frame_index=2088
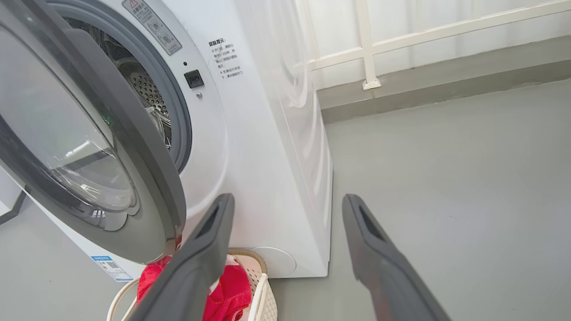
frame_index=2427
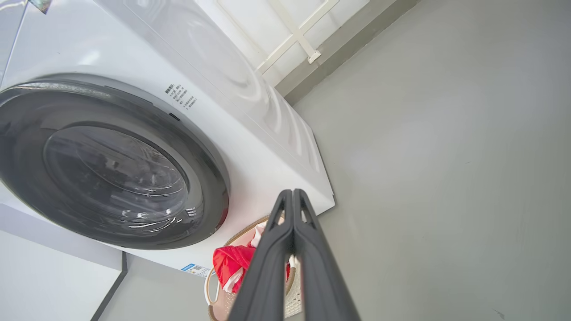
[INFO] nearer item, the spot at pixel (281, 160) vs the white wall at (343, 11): the spot at pixel (281, 160)
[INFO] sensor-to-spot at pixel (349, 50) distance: 43.2 in
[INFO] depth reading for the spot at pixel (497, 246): 13.6 in
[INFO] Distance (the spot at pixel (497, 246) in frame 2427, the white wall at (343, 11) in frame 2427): 49.6 in
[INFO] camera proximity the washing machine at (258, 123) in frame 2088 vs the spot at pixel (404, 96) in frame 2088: the washing machine at (258, 123) in frame 2088
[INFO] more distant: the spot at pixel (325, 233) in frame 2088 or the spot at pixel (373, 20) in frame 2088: the spot at pixel (373, 20) in frame 2088
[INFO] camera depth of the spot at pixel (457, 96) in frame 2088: 42.0 in
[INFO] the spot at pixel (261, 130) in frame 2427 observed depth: 19.2 in
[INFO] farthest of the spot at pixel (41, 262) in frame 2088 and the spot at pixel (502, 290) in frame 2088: the spot at pixel (41, 262) in frame 2088
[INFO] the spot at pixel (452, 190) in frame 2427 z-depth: 17.5 in
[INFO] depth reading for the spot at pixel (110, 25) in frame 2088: 13.6 in
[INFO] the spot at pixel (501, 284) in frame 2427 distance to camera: 12.4 in
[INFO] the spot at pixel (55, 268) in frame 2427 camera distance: 51.9 in
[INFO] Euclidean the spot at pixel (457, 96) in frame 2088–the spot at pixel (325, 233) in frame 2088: 32.9 in
